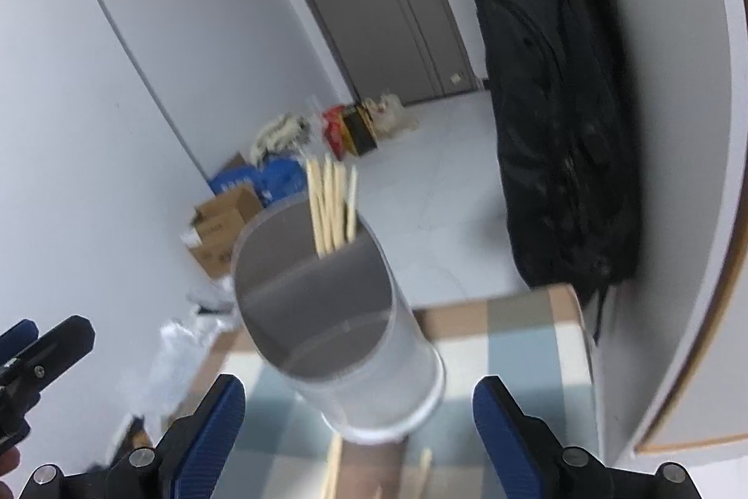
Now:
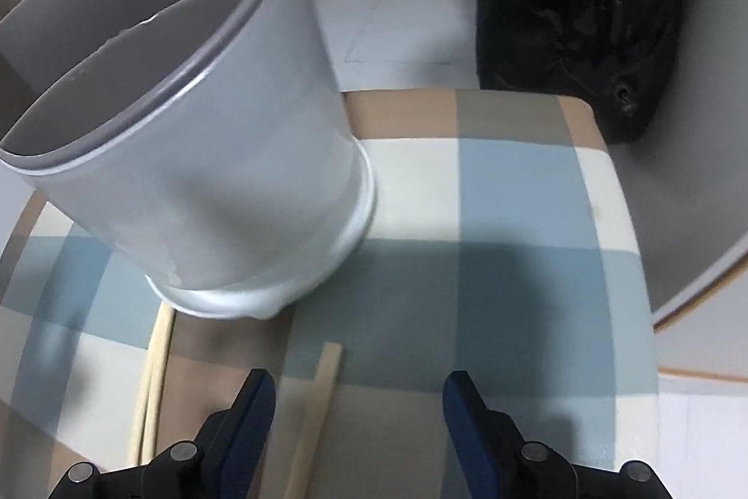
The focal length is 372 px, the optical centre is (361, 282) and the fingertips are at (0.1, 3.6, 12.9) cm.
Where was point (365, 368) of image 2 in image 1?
[443, 458]
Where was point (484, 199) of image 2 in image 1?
[501, 369]
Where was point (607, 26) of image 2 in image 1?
[578, 222]
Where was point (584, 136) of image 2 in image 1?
[564, 313]
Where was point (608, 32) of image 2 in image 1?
[580, 227]
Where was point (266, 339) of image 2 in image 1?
[394, 452]
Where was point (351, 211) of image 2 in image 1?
[434, 386]
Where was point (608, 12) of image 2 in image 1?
[577, 214]
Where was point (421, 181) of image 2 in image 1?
[468, 362]
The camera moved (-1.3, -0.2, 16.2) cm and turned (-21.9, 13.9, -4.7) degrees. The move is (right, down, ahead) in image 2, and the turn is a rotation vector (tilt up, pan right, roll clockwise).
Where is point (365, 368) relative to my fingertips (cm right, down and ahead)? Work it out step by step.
Same point in image 1: (443, 458)
Lens distortion: too large to triangulate
Depth by eye ~ 13.1 cm
Right of the camera = (x - centre x) * depth / focal length = (365 - 361) * 13.1 / 372 = 0.1 cm
Down from the camera = (y - centre y) * depth / focal length = (368 - 282) * 13.1 / 372 = 3.0 cm
Offset = (right, down, depth) - fingertips = (0.1, 3.0, 13.1) - (0.1, 3.6, 12.9) = (0.0, -0.6, 0.2) cm
Between the fingers? yes
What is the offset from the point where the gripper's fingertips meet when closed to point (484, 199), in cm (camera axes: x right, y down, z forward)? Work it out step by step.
Same point in image 1: (501, 369)
Lens distortion: too large to triangulate
Depth by eye ~ 15.4 cm
Right of the camera ~ 5.4 cm
Down from the camera ~ -3.6 cm
Offset = (right, down, depth) - fingertips = (5.4, -3.6, 15.4) - (0.1, 3.6, 12.9) = (5.3, -7.2, 2.5) cm
Between the fingers? no
